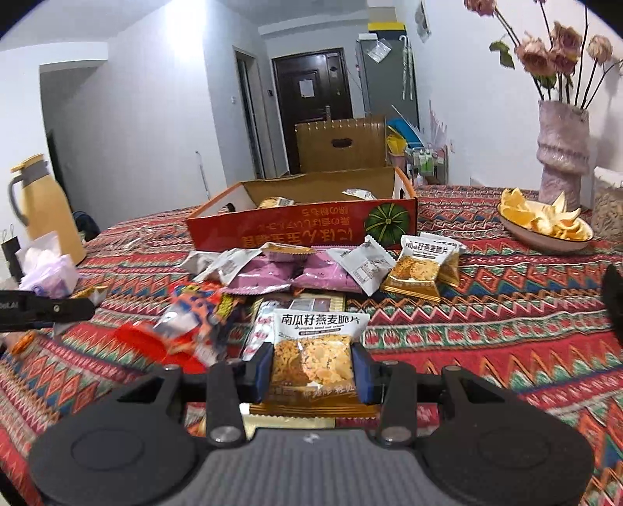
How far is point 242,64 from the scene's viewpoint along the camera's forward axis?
9.498 feet

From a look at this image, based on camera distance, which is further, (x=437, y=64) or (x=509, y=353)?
(x=437, y=64)

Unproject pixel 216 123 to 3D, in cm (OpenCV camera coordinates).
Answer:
(-93.1, -152.5, 239.2)

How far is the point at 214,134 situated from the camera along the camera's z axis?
2.40m

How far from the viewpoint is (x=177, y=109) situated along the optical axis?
2.27m

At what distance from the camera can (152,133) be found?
2430mm

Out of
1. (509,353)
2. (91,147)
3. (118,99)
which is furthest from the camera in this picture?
(91,147)

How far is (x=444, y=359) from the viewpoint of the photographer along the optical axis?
20.0cm

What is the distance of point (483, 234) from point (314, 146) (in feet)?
3.09

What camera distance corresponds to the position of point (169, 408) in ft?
0.21

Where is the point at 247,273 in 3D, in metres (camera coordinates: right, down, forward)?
(-0.069, -0.009, 0.299)

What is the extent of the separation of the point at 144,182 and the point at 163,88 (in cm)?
109.4

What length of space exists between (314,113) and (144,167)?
2.69 m

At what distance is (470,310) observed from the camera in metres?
0.24

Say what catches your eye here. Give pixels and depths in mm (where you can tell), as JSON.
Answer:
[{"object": "grey fridge", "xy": [384, 78], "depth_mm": 2259}, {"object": "yellow jug", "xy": [43, 202]}]

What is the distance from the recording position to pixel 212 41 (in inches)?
80.90

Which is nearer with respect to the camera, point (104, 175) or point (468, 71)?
point (468, 71)

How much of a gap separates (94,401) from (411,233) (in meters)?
0.40
